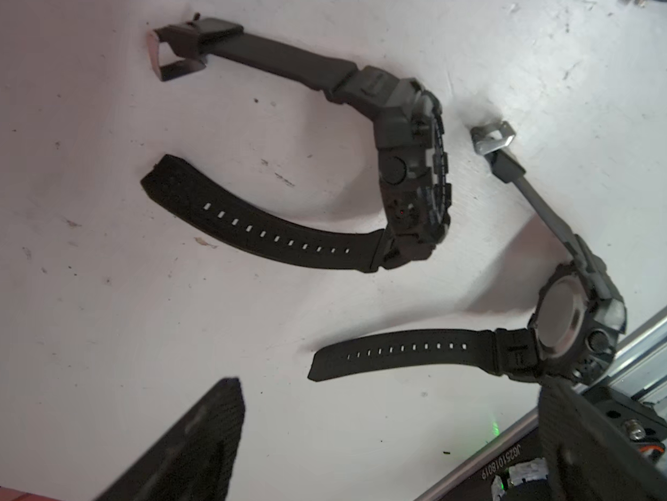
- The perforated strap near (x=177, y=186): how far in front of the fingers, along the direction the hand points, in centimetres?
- 7.4 cm ahead.
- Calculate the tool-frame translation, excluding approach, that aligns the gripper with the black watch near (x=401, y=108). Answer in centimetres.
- It's 0.4 cm right and 6.3 cm up in the gripper's frame.
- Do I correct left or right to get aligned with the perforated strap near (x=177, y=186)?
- Left.
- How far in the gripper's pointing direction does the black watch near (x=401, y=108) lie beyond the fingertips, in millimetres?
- Around 43 mm forward.
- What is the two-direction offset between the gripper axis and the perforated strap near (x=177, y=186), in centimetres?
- You'd move 8.8 cm left and 2.5 cm up.
